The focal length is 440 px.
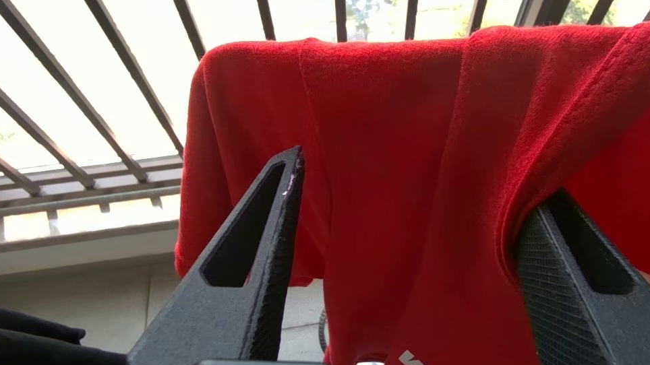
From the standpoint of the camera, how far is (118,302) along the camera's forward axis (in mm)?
1357

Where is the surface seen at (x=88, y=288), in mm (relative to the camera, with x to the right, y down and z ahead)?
(-706, 319, 1379)

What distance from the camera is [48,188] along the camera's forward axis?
1243 mm

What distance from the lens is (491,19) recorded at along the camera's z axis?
0.924 metres

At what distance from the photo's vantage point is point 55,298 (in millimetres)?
1371

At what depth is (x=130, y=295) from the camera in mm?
1362

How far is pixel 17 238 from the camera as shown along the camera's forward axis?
4.020ft

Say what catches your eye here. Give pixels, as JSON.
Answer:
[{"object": "garment", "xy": [417, 159]}]

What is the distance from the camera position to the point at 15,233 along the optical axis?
1.231 metres

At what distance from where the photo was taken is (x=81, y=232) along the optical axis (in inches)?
48.13
